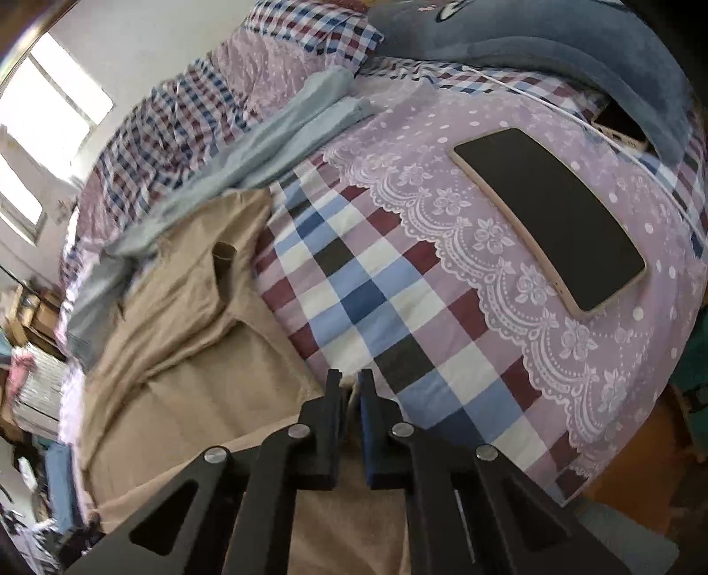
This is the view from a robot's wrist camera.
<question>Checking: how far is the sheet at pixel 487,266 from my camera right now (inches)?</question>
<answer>5.7 in.</answer>
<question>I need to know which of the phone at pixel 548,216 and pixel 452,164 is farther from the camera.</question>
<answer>Pixel 452,164.</answer>
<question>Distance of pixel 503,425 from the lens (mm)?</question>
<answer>108 mm.</answer>
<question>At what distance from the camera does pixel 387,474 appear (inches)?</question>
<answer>2.4 in.</answer>
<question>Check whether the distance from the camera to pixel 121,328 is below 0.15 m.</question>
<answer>No.</answer>
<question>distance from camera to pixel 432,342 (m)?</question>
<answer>0.138 m.</answer>
